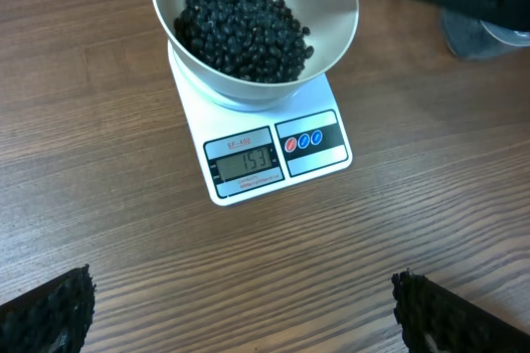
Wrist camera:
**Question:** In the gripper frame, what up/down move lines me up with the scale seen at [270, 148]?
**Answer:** Go 4.6cm down.

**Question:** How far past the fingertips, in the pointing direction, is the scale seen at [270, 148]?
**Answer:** About 22.6cm, forward only.

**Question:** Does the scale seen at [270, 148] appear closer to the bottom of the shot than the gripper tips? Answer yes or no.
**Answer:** No.

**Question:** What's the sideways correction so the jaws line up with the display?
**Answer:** About 1.5cm to the left.

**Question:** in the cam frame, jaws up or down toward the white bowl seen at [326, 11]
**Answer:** It's up.

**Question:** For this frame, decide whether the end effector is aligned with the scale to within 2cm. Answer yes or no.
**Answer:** no

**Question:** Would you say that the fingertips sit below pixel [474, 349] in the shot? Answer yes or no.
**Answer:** No.

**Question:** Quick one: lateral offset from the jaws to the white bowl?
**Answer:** For the white bowl: 6.9cm to the right.

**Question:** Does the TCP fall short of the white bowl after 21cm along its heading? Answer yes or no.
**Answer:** yes

